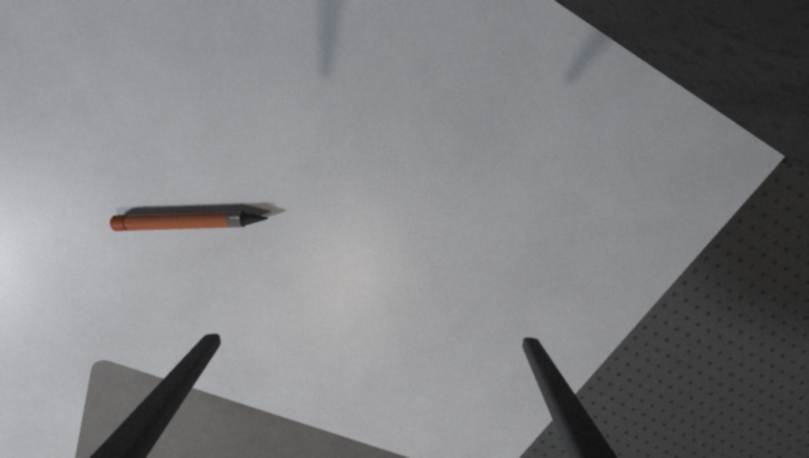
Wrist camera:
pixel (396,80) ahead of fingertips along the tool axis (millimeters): 129
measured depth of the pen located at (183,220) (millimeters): 249
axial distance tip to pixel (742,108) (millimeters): 102
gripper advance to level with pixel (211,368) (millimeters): 124
